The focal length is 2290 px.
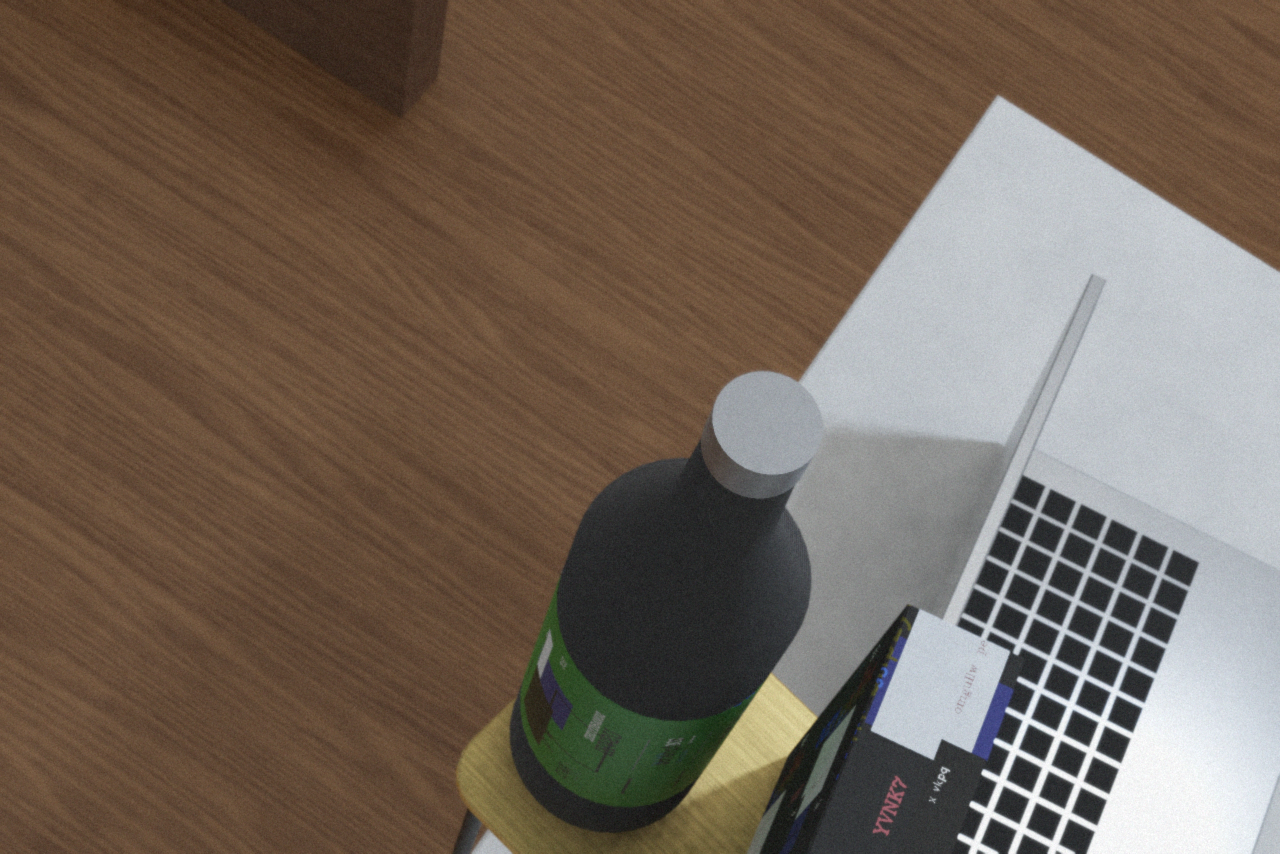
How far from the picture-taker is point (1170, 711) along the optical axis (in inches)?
48.73

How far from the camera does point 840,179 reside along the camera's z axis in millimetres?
2465

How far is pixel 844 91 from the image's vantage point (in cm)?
251.1

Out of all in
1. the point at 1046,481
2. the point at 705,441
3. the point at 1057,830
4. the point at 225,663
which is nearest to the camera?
the point at 705,441

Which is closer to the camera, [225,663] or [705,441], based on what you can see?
[705,441]

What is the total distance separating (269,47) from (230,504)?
0.521m

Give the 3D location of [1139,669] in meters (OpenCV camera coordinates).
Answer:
(0.272, 0.132, 1.245)

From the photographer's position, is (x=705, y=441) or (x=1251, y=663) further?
(x=1251, y=663)

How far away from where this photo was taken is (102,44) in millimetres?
2391

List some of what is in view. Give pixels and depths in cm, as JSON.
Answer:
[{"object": "bottle", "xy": [669, 614], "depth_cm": 67.7}]

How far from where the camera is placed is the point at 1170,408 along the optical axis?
1.327 m

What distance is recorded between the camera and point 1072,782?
47.71 inches

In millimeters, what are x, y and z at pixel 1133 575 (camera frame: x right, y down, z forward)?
(273, 82, 1266)

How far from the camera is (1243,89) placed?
2596 millimetres

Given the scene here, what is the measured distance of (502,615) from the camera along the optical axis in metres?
2.208

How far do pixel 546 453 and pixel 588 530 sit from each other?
158.2cm

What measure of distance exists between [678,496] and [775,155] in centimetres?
184.5

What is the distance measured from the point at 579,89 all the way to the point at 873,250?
1.180 feet
